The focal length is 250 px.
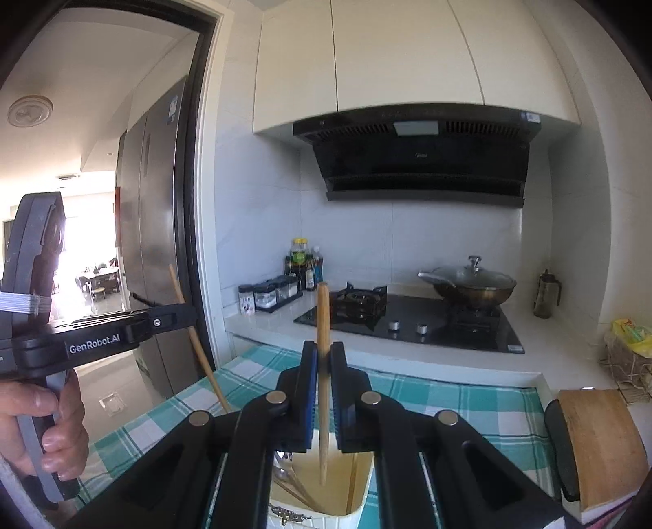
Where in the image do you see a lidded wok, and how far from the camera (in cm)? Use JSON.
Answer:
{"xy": [473, 285], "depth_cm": 63.6}

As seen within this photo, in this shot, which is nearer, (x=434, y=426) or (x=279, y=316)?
(x=434, y=426)

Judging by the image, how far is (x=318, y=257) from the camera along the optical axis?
1.241 metres

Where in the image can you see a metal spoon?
(285, 474)

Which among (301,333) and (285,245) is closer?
(301,333)

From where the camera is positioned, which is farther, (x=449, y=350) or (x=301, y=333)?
(x=301, y=333)

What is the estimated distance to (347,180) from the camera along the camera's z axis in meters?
1.037

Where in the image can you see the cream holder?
(359, 503)

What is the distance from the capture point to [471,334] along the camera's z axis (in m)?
0.669

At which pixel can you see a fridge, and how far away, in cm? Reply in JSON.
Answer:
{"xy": [151, 228], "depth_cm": 94.3}

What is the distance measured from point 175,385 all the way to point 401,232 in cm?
146.0

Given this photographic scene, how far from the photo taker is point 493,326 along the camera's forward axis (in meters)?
0.667

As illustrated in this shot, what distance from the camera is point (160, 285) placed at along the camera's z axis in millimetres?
981

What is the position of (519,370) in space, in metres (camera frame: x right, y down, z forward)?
(0.499, 0.226, 0.455)

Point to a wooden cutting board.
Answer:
[599,444]

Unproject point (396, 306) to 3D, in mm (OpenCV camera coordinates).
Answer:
(295, 99, 952)

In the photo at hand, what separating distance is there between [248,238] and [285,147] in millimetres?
516

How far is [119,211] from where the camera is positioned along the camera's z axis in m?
1.196

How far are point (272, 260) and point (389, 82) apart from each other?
880mm

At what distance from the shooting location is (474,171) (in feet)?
2.481

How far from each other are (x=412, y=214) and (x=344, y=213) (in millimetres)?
334

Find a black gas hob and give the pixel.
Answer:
(412,320)

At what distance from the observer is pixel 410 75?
22.58 inches
